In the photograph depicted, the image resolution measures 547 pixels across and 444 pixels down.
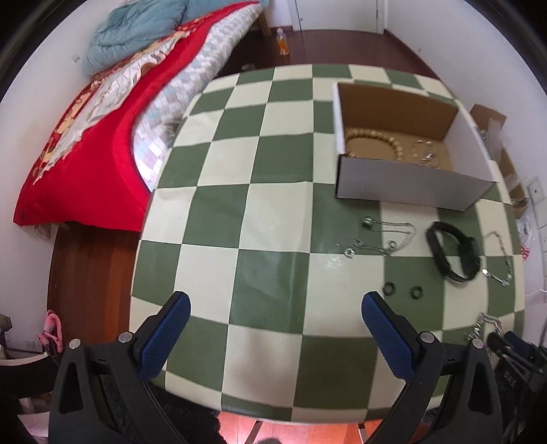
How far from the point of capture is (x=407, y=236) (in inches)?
7.62

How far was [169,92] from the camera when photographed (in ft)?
1.218

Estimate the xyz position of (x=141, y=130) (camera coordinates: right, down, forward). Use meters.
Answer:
(-0.269, -0.203, 0.321)

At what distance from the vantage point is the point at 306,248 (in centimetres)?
21.1

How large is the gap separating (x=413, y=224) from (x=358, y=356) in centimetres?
15.0

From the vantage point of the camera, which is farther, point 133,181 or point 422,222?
point 133,181

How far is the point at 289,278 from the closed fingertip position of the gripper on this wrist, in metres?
0.076

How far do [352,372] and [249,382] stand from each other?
104 mm

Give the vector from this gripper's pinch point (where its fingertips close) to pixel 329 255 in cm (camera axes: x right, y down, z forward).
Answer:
(5.5, -1.1, 7.4)

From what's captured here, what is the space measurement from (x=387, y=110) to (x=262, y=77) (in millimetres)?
265

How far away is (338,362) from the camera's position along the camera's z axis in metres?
0.167

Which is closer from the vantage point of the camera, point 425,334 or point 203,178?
point 425,334

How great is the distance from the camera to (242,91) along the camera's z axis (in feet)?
1.086

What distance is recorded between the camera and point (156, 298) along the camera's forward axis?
0.223m

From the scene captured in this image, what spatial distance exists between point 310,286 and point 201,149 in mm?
250

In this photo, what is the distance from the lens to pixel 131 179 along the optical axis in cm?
35.0

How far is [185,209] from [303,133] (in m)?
0.189

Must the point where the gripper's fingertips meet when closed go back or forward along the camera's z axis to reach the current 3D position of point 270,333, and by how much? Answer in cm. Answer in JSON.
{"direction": "forward", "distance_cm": 5.8}

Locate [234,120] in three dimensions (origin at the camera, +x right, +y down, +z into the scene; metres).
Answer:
(-0.067, -0.179, 0.300)

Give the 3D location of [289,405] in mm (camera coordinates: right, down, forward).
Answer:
(15, 175, 157)

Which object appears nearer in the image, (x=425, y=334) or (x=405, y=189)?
(x=425, y=334)

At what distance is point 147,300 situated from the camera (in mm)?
224

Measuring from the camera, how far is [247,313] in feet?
0.654

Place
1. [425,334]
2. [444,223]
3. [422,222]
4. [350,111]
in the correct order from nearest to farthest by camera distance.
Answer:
1. [425,334]
2. [444,223]
3. [422,222]
4. [350,111]

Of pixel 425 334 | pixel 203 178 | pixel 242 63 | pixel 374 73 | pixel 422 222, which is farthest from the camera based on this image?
pixel 242 63

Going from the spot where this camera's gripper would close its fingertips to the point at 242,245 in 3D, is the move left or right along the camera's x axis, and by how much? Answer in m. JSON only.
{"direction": "left", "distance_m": 0.035}
